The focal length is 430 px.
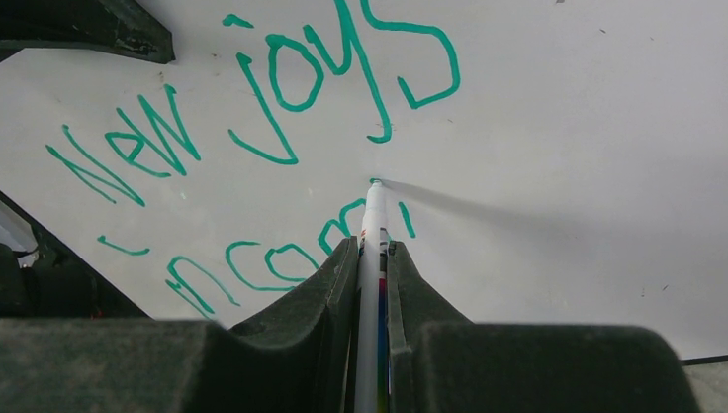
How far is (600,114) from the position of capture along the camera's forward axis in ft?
0.517

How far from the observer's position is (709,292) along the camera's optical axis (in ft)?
0.676

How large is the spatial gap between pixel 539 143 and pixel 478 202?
39mm

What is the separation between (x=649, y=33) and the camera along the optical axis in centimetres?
13.6

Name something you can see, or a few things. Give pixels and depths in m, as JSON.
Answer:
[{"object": "white marker", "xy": [371, 227], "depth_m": 0.155}]

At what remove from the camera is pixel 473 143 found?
17.6cm

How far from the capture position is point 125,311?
0.461 meters

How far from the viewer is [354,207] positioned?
0.209m

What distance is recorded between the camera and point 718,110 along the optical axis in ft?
0.486

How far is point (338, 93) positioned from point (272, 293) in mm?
141

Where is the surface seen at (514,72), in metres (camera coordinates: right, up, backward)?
(0.056, 0.049, -0.153)

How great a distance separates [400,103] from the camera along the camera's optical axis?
6.68 inches

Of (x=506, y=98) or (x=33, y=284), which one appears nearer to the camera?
(x=506, y=98)

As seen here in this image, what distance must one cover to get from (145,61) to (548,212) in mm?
184

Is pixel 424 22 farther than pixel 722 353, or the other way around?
pixel 722 353

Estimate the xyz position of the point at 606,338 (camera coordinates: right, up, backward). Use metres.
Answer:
(0.019, -0.010, -0.032)

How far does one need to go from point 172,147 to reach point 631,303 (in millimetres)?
245

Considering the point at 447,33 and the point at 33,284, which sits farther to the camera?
the point at 33,284
